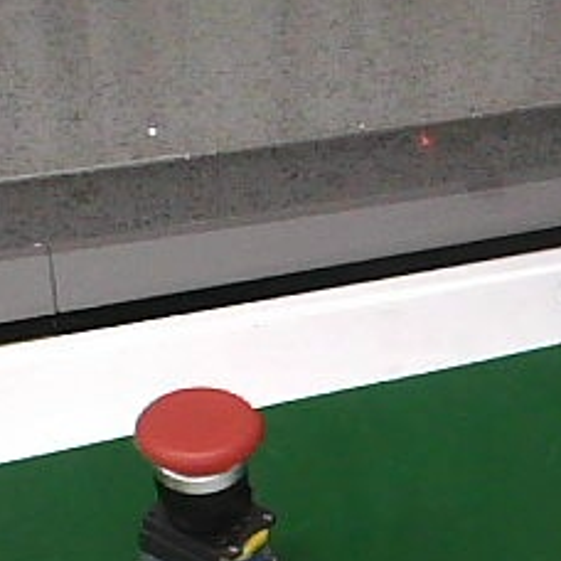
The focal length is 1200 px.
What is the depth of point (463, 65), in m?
0.692
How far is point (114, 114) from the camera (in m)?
0.643
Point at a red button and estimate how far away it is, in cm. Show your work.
Location: (198, 431)
Edge pixels: (136, 433), (262, 433)
Span in the image = 262 - 136 = 126 px
True span: about 3.8 cm
Distance from the camera = focal length * true span / span in the image = 1200 * 3.8 / 126 = 36.2 cm
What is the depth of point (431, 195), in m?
0.670
